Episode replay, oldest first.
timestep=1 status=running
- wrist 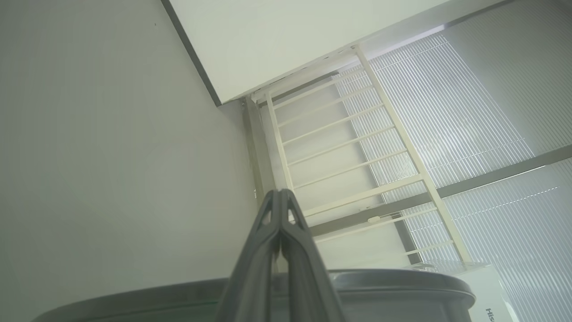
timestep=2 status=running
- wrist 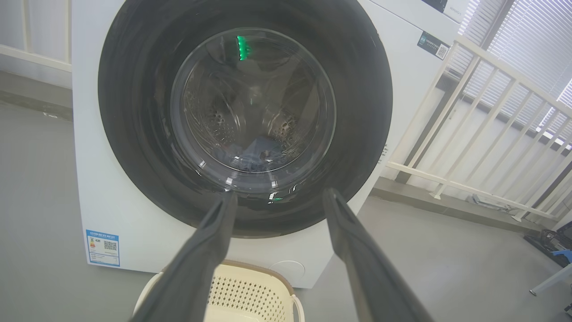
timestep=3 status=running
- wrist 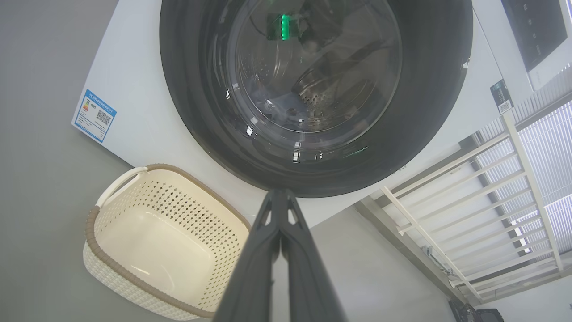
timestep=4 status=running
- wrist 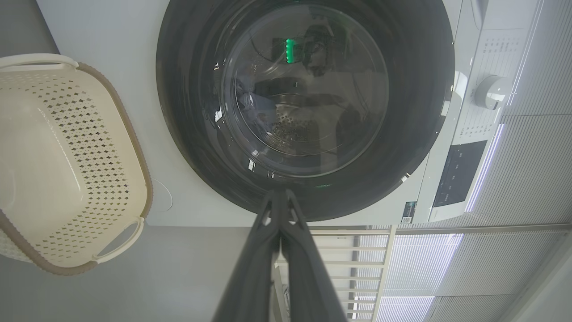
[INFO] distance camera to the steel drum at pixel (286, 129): 1.4 feet.
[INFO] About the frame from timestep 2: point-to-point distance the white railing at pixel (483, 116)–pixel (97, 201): 7.4 feet.
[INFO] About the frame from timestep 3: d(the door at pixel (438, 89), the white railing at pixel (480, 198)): 6.4 feet.
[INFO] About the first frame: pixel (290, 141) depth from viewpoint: 5.2 feet.
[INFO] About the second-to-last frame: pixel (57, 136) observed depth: 1.5 feet.
